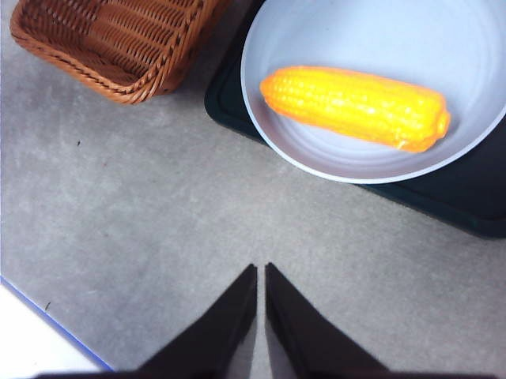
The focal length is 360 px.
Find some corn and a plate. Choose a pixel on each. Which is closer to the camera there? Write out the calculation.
Corn: pixel (356, 106), depth ≈ 24.1 cm
Plate: pixel (379, 31), depth ≈ 29.0 cm
Comparison: 24.1 < 29.0
Answer: corn
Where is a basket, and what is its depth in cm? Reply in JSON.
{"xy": [119, 44], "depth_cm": 35.7}
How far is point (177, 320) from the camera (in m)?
0.290
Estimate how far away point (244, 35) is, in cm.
32.7
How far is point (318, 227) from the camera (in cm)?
27.5
